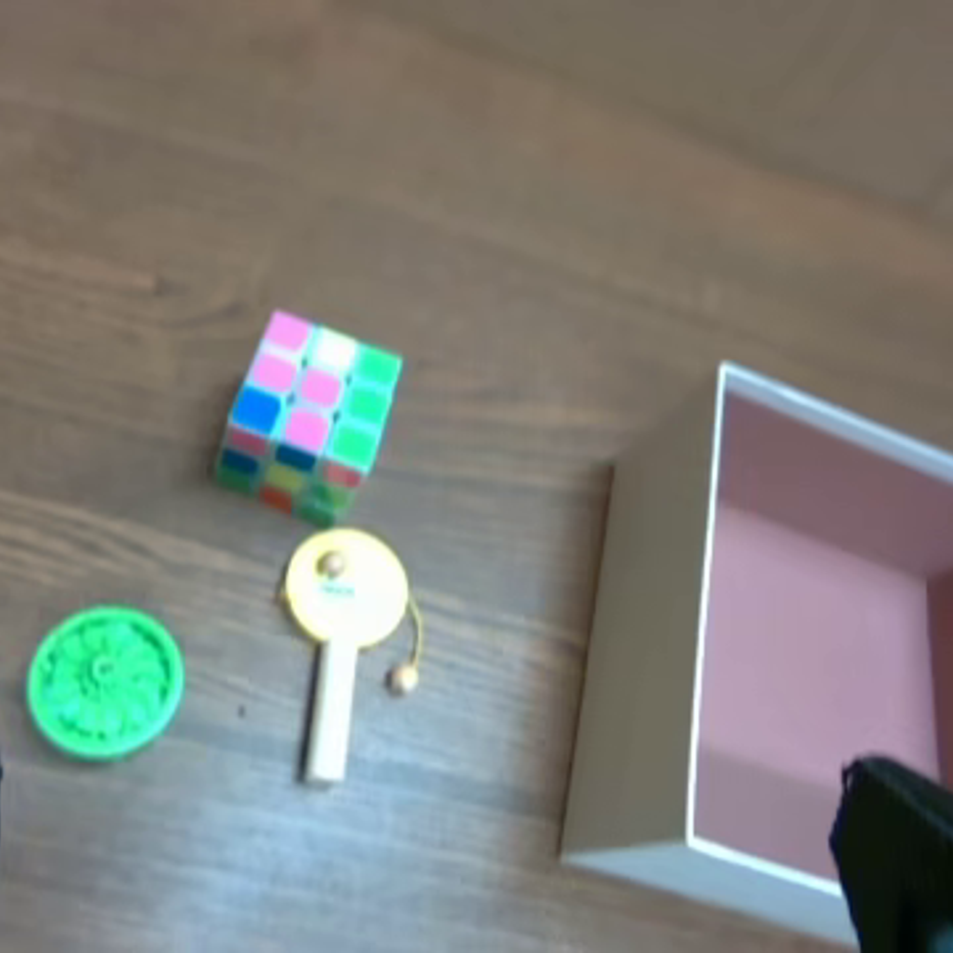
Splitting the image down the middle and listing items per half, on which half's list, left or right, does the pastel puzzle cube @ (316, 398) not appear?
Right.
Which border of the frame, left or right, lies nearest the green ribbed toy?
Left.
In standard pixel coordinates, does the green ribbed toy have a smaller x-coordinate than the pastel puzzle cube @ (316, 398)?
Yes.
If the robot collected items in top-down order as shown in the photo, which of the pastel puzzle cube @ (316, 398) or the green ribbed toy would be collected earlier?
The pastel puzzle cube.
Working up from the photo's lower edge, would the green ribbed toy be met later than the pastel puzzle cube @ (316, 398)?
No.
